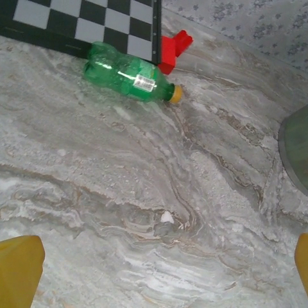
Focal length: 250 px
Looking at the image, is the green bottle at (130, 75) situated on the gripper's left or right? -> Left.
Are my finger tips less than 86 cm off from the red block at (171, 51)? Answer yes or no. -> Yes.
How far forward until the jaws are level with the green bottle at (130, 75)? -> 31.2 cm.
